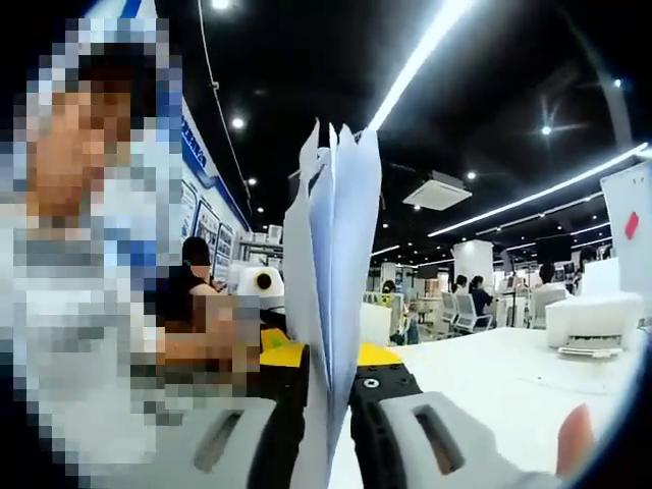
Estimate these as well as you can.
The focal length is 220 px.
the depth at point 256,269? Answer: Somewhere near 1.0 ft.
the depth at point 319,82? Answer: Somewhere near 5.7 ft.
the depth at point 414,328? Answer: Somewhere near 9.8 ft.
the depth at point 480,143? Answer: Somewhere near 6.9 ft.
the depth at point 215,150? Answer: Somewhere near 9.0 ft.
the depth at point 411,247? Answer: Somewhere near 16.8 ft.
